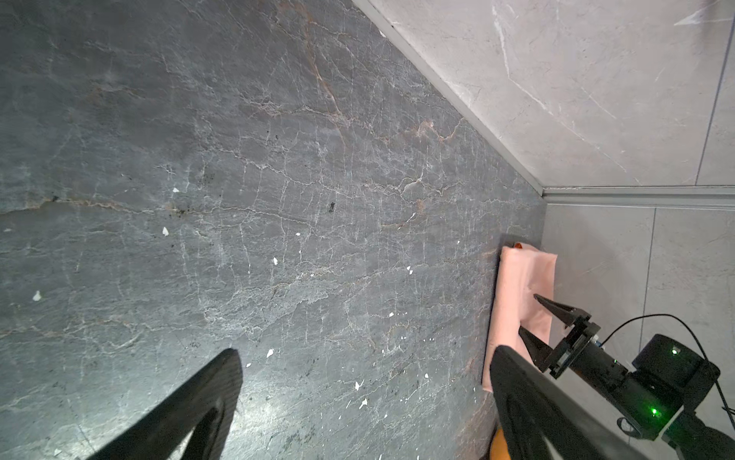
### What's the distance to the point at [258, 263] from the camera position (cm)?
19.5 cm.

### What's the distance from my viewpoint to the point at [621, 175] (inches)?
19.7 in.

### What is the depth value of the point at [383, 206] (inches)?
10.8 in.

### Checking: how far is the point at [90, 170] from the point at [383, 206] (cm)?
21.4 cm.

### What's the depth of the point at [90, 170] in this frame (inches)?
5.4 in.

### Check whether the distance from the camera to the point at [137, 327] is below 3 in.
Nope.

